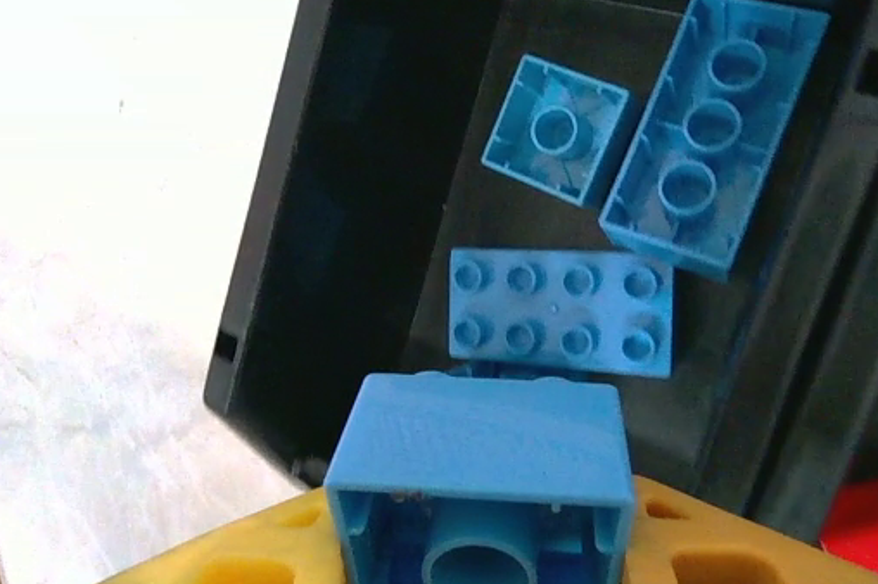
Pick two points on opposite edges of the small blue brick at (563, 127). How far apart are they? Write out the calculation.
True size ≈ 3.2 cm
Endpoints: (539, 188), (584, 76)
Size in pixels = sqrt((584 - 539)^2 + (188 - 76)^2) = 121 px
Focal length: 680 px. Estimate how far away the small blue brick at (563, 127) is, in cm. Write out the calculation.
Distance = focal length * true size / size in pixels = 680 * 3.2 / 121 = 18.0 cm
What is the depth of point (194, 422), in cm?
27.7
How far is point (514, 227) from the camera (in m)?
0.211
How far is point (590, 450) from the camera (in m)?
0.073
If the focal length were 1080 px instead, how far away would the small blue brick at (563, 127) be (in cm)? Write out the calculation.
Distance = focal length * true size / size in pixels = 1080 * 3.2 / 121 = 28.6 cm
